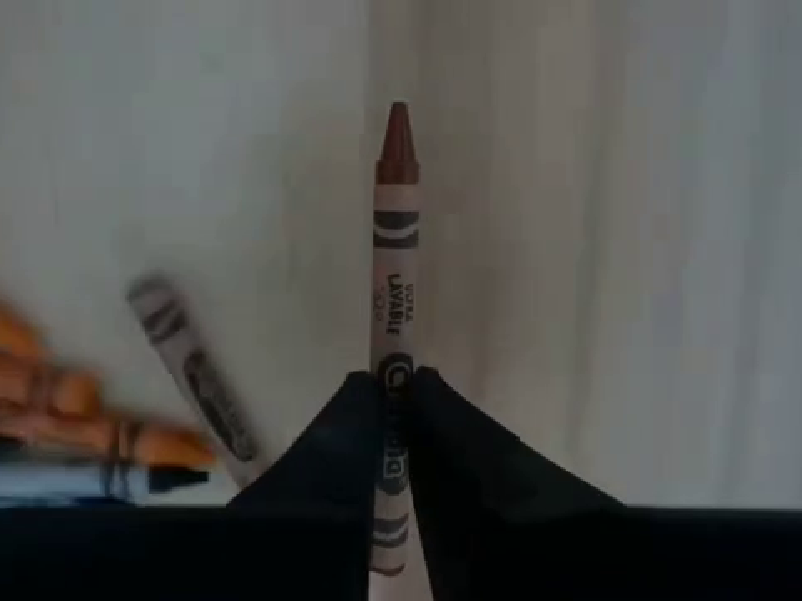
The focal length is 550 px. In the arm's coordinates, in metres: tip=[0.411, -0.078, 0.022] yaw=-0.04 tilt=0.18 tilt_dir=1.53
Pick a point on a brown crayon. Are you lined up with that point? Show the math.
Brown crayon: pixel (393, 286)
Spot straight below the gripper: (382, 362)
Error right in the picture: about 0.000 m
Error up in the picture: about 0.023 m
Picture right, in the arm's axes = (cos(yaw), sin(yaw)) = (cos(-0.04), sin(-0.04)) = (0.999, -0.040)
Picture up, in the arm's axes = (-sin(yaw), cos(yaw)) = (0.040, 0.999)
Move = error right * picture right + error up * picture up = 0.000 * (0.999, -0.040) + 0.023 * (0.040, 0.999) = (0.001, 0.023) m
Target = tip + move = (0.411, -0.078) + (0.001, 0.023) = (0.412, -0.055) m
Distance to move = sqrt(0.001^2 + 0.023^2) = 0.023 m
Lined up (within 0.02 m)? 0.023 >= 0.02, so no
